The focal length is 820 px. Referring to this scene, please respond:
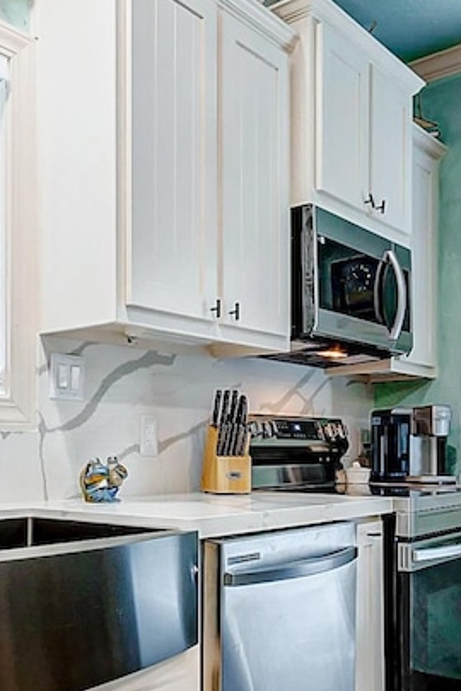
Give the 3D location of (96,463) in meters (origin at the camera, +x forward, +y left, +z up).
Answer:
(2.28, 0.38, -0.33)

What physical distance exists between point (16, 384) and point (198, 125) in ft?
2.88

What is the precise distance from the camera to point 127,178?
208cm

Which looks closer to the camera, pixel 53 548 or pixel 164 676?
pixel 53 548

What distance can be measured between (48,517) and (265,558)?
0.52m

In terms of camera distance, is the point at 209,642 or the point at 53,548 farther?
the point at 209,642

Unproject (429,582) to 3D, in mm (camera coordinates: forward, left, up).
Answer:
(2627, -612, -749)

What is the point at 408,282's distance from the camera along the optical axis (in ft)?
11.1

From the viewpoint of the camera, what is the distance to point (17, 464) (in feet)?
6.87

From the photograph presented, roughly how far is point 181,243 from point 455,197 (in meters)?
2.08

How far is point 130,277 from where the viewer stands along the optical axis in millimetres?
2064

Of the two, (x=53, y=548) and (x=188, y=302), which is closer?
(x=53, y=548)

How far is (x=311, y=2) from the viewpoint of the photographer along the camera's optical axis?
110 inches

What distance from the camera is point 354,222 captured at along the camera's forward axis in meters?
3.02

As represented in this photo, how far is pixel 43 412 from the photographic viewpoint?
7.19 ft

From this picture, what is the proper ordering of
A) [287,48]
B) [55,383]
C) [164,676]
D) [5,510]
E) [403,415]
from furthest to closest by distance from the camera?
[403,415]
[287,48]
[55,383]
[5,510]
[164,676]

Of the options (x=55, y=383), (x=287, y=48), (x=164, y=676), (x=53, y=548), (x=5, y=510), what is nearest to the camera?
(x=53, y=548)

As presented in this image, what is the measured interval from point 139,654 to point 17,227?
1.20 m

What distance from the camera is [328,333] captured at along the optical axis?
2.79 meters

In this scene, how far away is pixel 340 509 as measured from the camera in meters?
2.27

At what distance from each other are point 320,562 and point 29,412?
2.78ft

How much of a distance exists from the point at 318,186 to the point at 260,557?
1.34 m

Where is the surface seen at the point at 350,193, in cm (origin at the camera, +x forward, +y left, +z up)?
(297, -39, 51)
